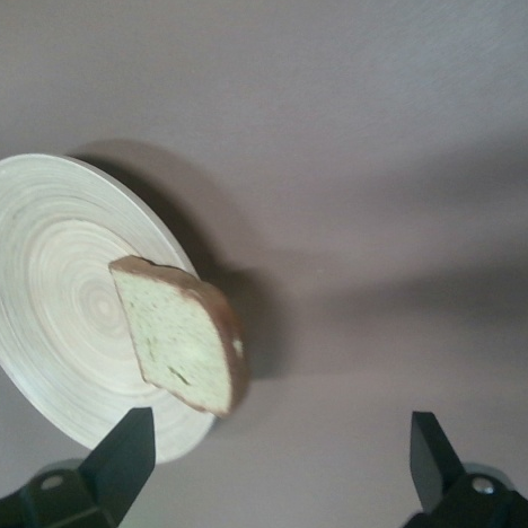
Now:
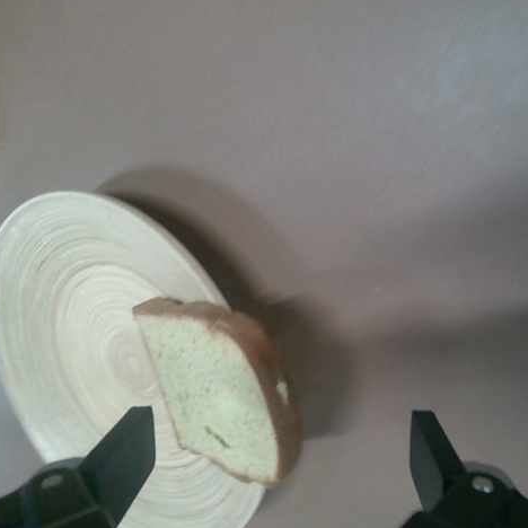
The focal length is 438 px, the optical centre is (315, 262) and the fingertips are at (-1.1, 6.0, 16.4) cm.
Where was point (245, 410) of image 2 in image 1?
[207, 358]
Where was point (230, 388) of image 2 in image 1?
[195, 341]
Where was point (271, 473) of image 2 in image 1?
[223, 407]
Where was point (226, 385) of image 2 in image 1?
[192, 338]
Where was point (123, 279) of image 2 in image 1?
[99, 235]
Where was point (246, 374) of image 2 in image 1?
[210, 332]
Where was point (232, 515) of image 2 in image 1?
[186, 436]
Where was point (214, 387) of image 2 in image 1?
[181, 338]
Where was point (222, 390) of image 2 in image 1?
[188, 342]
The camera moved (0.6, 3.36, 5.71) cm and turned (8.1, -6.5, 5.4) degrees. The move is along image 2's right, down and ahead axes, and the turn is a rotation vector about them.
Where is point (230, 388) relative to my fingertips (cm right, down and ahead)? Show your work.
Same point in image 1: (195, 341)
Lens distortion: small
With the camera's turn undone = (195, 341) rotated by (-8.1, 6.5, -5.4) degrees = (254, 413)
Disparity in y = 413 − 388 = 25 px
Pixels from centre = 413 − 262 = 151 px
Depth = (focal length × move down − pixels from centre × move ahead) ÷ disparity = (438 × 3.36 − 151 × 5.71) ÷ 25 = (1471.68 − 862.21) ÷ 25 = 609.47 ÷ 25 = 24.4 cm
Right of the camera = (x − centre x) × depth ÷ focal length = (230 − 315) × 24.4 ÷ 438 = -4.7 cm
Down from the camera = (y − centre y) × depth ÷ focal length = (388 − 262) × 24.4 ÷ 438 = 7.0 cm
From the fingertips = (right, down, depth) − fingertips = (-4.7, 7.0, 24.4) − (-1.1, 6.0, 16.4) = (-3.6, 1.0, 8.0) cm
Between the fingers? no
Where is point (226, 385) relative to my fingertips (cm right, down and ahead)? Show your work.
Same point in image 1: (192, 338)
Lens distortion: small
With the camera's turn undone = (192, 338) rotated by (-8.1, 6.5, -5.4) degrees = (251, 410)
Disparity in x = 251 − 226 = 25 px
Pixels from centre = 251 − 315 = -64 px
Depth = (focal length × move right − pixels from centre × move ahead) ÷ disparity = (438 × 0.6 − (-64) × 5.71) ÷ 25 = (262.8 − (-365.44)) ÷ 25 = 628.24 ÷ 25 = 25.1 cm
Right of the camera = (x − centre x) × depth ÷ focal length = (226 − 315) × 25.1 ÷ 438 = -5.1 cm
Down from the camera = (y − centre y) × depth ÷ focal length = (385 − 262) × 25.1 ÷ 438 = 7.0 cm
From the fingertips = (right, down, depth) − fingertips = (-5.1, 7.0, 25.1) − (-1.1, 6.0, 16.4) = (-4.0, 1.0, 8.7) cm
Between the fingers? no
